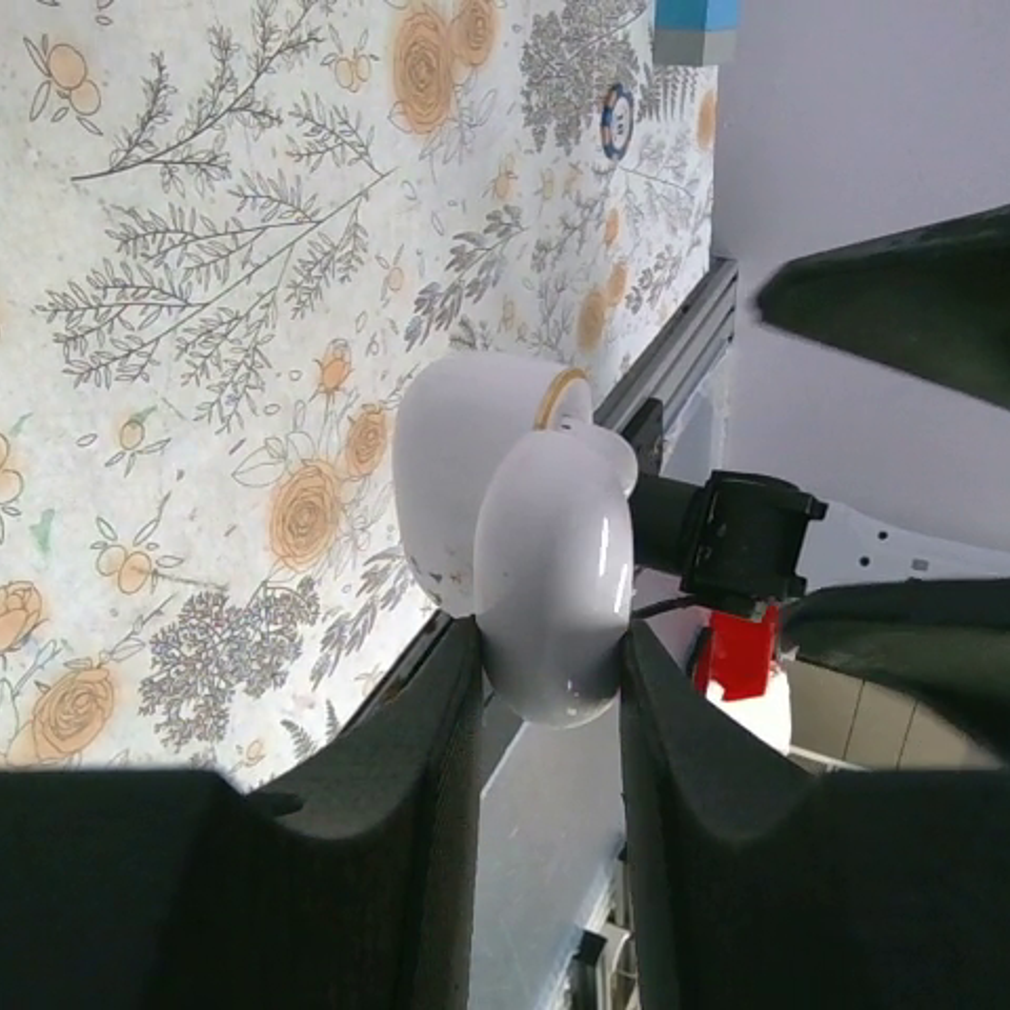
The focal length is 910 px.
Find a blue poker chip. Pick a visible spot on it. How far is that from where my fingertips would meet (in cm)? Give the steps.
Where the fingertips would meet: pixel (559, 628), depth ≈ 14.9 cm
Blue poker chip: pixel (621, 106), depth ≈ 50.9 cm
Forward = object depth - fingertip depth = 50.9 - 14.9 = 36.0 cm
Right of the fingertips ≈ 3.0 cm
Down from the fingertips ≈ -24.9 cm
Distance = √(forward² + right² + down²) = √(36.0² + 3.0² + (-24.9)²) = 43.9 cm
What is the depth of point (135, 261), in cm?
24.3
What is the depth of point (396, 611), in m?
0.412
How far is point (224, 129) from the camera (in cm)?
26.0
